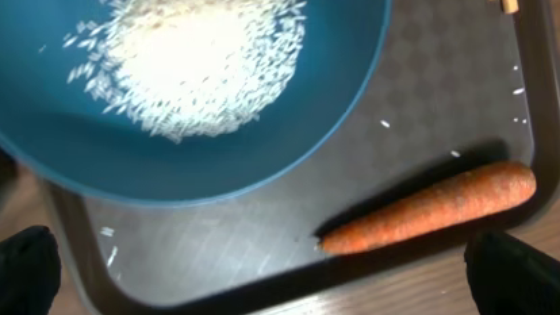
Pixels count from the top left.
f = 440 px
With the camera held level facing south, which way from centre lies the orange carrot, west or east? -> west
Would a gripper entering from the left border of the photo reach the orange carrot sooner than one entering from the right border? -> no
